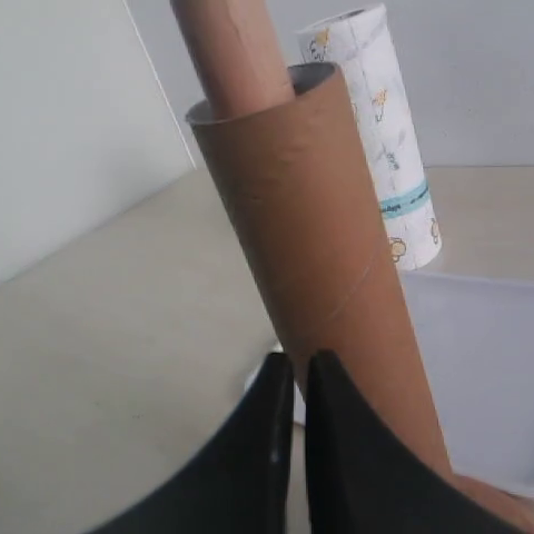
Reading the picture as a north-up map, is the paper towel roll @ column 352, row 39 further north than the brown tube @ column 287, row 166?
A: no B: yes
Answer: B
Zoomed in at the top of this image and scrolling down, which of the paper towel roll or the brown tube comes into view first?
A: the paper towel roll B: the brown tube
Answer: A
Which way, left or right, should a helper shove the paper towel roll, as seen by the camera, so the gap between it and the gripper grows?
A: right B: left
Answer: A
